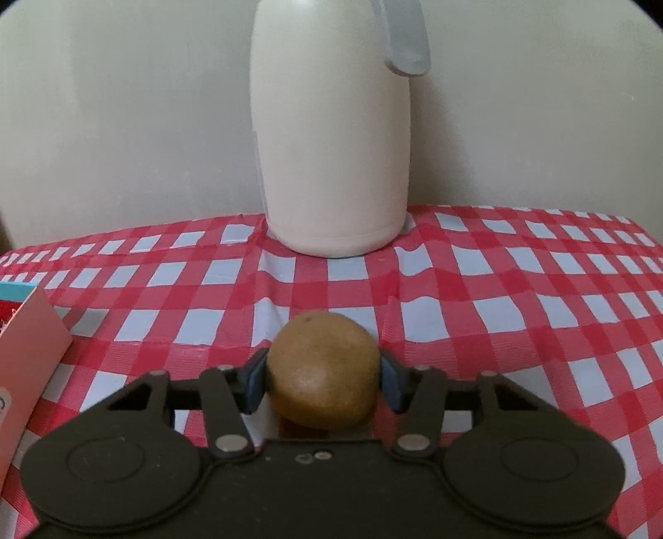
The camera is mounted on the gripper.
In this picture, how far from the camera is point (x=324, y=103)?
It's about 169 mm away.

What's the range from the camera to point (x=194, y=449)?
Roughly 51 mm.

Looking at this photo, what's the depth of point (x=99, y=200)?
Estimated at 347 mm.

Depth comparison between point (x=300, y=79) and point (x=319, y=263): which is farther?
Point (x=319, y=263) is further away.

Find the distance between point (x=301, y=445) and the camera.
That's 57 mm.

